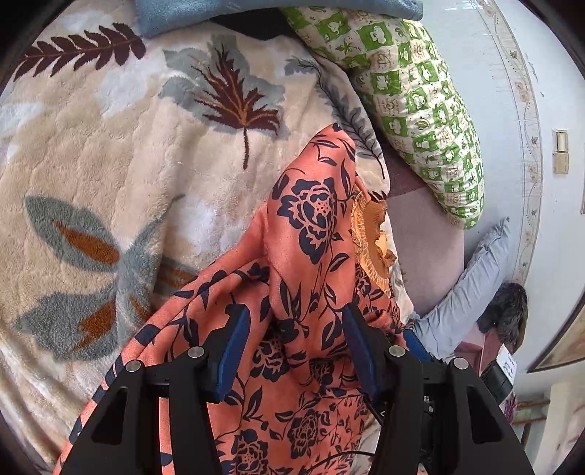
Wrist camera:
1. Seen from the camera, which is farther off, the spot at pixel column 229, row 349 or the spot at pixel column 161, row 101?
The spot at pixel column 161, row 101
2. Camera-to-spot at pixel column 104, row 294 range?
0.094 m
3. what is distance of the spot at pixel column 223, row 250 to the camera
0.161 m
4. Of the spot at pixel column 437, row 392 and the spot at pixel column 260, row 147, which has the smaller depth?
The spot at pixel column 437, row 392
5. Depth to the spot at pixel column 404, row 356, please.
0.072 m
